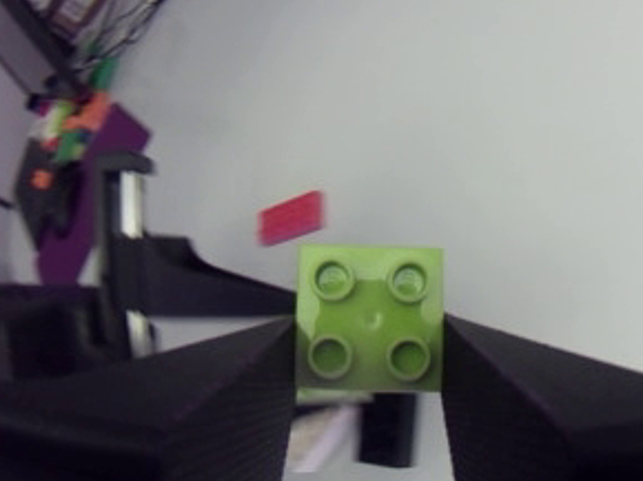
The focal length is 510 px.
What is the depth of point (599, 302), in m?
0.251
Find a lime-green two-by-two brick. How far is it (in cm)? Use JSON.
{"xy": [366, 287], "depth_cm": 10.8}
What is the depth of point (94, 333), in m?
0.166
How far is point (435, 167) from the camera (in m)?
0.353
